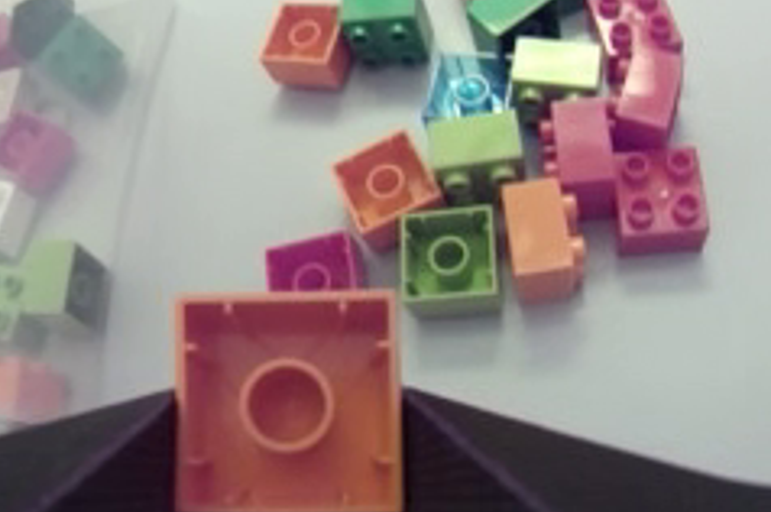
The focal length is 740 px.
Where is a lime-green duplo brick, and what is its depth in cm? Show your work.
Location: (471, 140)
Endpoints: (429, 157), (523, 157)
Size in the image = 523 - 429 = 94 px
True size ≈ 3.2 cm
Depth = focal length · true size / size in the image = 740 · 3.2 / 94 = 25.2 cm
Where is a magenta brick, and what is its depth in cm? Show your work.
Location: (312, 264)
Endpoints: (266, 272), (359, 257)
Size in the image = √((359 - 266)² + (272 - 257)²) = 94 px
True size ≈ 3.3 cm
Depth = focal length · true size / size in the image = 740 · 3.3 / 94 = 26.0 cm
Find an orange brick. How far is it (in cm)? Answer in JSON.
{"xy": [286, 358], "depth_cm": 10.4}
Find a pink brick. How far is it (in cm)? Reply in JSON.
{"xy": [581, 118], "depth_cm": 23.1}
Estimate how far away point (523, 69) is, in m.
0.247
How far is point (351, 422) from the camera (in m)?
0.101
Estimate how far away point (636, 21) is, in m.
0.251
